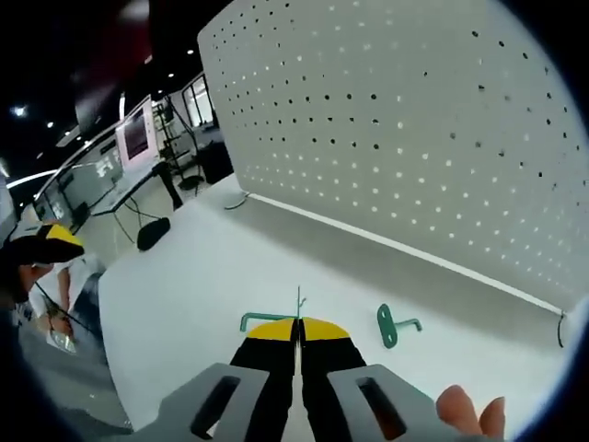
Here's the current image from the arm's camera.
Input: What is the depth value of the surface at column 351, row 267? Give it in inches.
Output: 8.9
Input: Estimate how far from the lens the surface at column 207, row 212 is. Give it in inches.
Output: 15.4
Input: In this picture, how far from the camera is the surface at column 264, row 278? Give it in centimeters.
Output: 23.5
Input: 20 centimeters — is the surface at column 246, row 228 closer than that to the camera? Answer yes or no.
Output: no
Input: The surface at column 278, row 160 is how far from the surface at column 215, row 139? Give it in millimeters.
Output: 2542
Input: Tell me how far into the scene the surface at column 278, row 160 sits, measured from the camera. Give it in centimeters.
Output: 28.1
